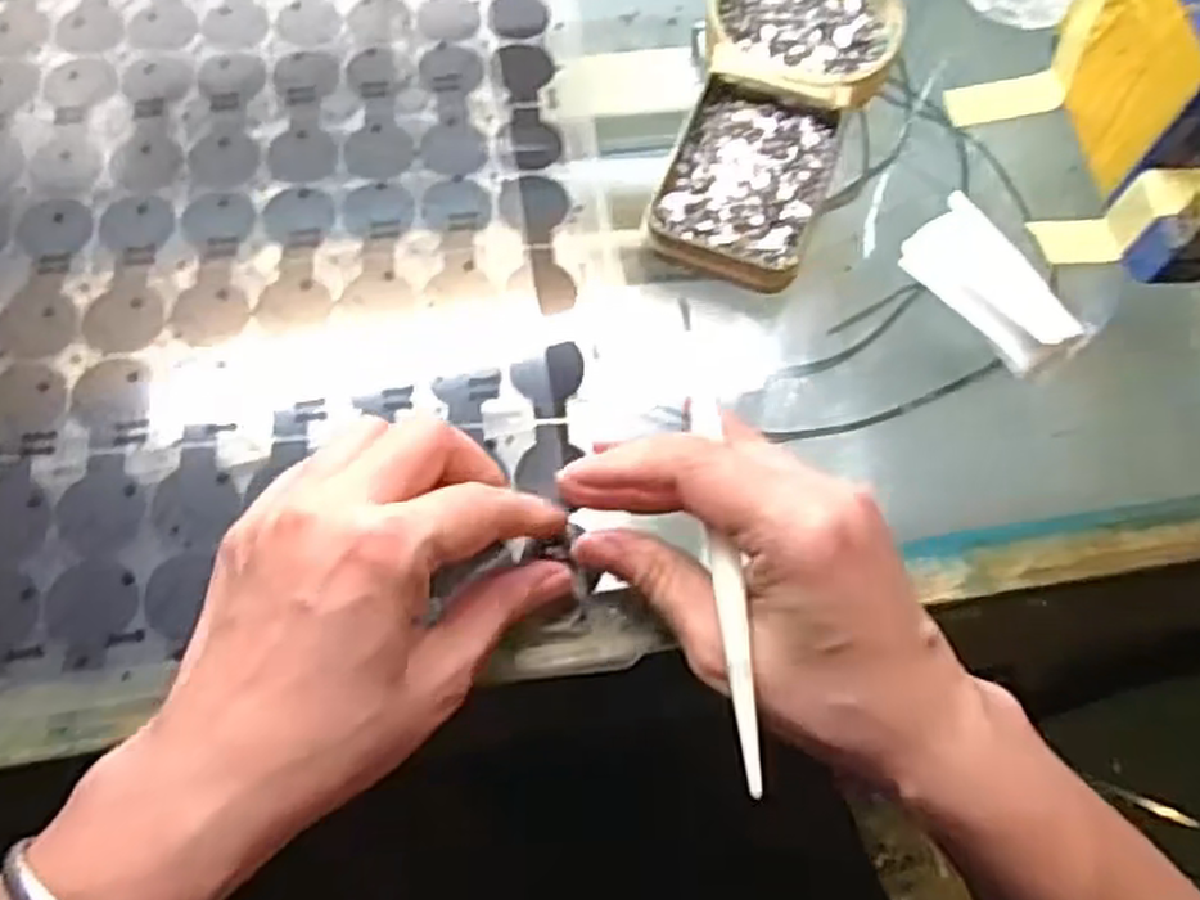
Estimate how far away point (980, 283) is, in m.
0.37
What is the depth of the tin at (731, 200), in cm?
39.7
